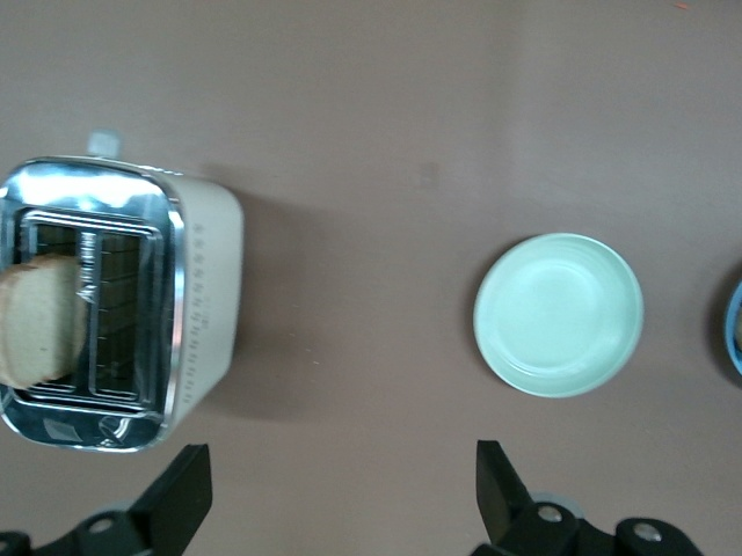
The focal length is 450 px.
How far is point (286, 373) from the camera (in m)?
0.563
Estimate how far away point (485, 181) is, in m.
0.530
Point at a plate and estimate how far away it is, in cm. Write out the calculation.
Pixel: (560, 306)
Edges: (474, 315), (642, 315)
Size in pixels = 642 - 474 = 168 px
Actual size ~ 20.3 cm
Depth = focal length * actual size / size in pixels = 450 * 20.3 / 168 = 54.4 cm
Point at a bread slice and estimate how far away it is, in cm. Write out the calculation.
Pixel: (42, 309)
Edges: (42, 256), (42, 380)
Size in pixels = 380 - 256 = 124 px
Actual size ~ 10.0 cm
Depth = focal length * actual size / size in pixels = 450 * 10.0 / 124 = 36.3 cm
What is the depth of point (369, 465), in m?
0.582
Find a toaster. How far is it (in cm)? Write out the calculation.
Pixel: (153, 234)
Edges: (121, 162), (121, 451)
Size in pixels = 451 - 162 = 289 px
Actual size ~ 24.5 cm
Depth = focal length * actual size / size in pixels = 450 * 24.5 / 289 = 38.1 cm
